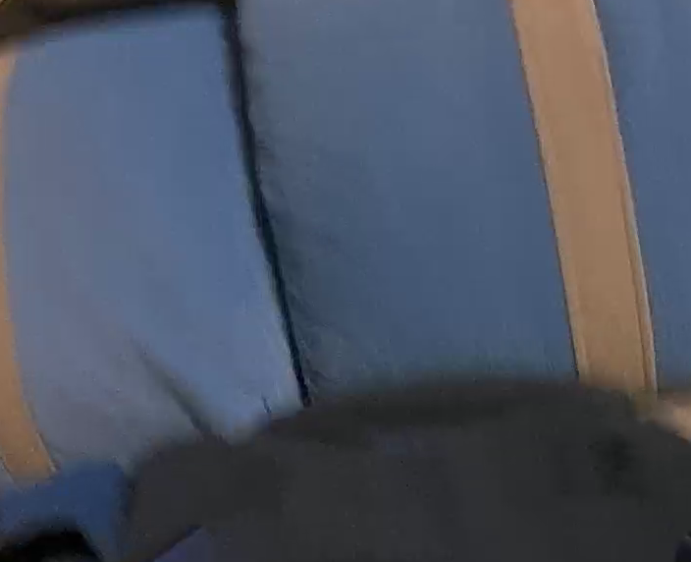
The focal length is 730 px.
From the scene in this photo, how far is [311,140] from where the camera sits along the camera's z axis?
0.401 metres

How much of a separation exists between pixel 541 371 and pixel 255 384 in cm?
16.4

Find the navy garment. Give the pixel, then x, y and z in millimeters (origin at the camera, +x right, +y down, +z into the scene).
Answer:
[553, 481], at (83, 81, 277)

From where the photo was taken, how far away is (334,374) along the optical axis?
415 mm

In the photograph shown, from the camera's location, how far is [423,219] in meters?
0.384

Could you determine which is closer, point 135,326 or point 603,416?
point 603,416

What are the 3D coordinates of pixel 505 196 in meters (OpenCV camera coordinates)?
(0.082, -0.044, 0.371)

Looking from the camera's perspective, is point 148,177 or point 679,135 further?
point 148,177

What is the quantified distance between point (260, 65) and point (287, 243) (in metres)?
0.106

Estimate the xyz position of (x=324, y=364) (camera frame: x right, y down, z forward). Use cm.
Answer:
(-1.2, 4.7, 41.9)

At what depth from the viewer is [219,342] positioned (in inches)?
16.54

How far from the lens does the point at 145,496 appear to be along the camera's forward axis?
0.291 meters

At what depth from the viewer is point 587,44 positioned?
1.165 feet

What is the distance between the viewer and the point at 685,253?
0.350 meters

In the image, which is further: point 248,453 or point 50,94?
point 50,94

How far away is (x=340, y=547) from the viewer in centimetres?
24.7

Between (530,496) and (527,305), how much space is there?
129 millimetres

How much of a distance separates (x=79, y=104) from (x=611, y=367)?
36.0 cm
